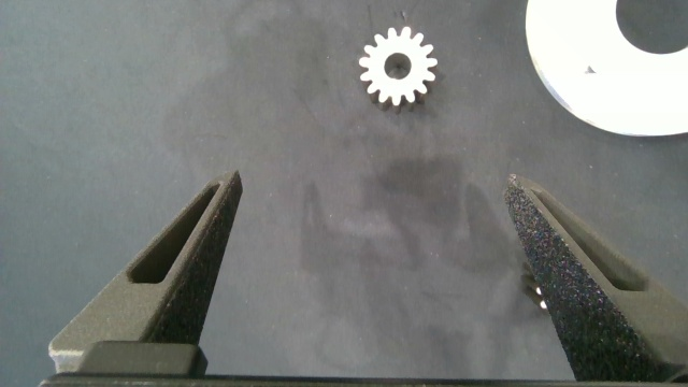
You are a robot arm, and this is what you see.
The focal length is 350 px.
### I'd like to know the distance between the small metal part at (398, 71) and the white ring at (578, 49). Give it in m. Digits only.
0.101

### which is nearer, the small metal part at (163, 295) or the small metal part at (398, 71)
small metal part at (163, 295)

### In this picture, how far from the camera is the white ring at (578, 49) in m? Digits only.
0.195

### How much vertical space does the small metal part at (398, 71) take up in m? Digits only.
0.022

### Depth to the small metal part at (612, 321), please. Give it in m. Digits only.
0.073

